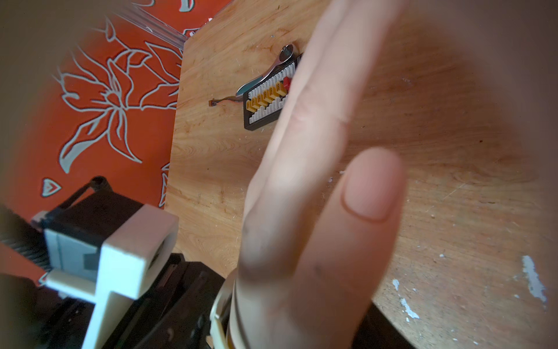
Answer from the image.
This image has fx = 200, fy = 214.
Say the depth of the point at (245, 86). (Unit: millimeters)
Somewhere near 380mm.
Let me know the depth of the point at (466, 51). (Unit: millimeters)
Around 178mm.
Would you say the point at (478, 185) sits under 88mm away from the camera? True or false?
False
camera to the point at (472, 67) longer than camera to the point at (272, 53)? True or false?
False
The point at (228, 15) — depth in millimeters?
It's about 477mm away.
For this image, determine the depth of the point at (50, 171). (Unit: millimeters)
The camera is 489mm from the point at (50, 171).
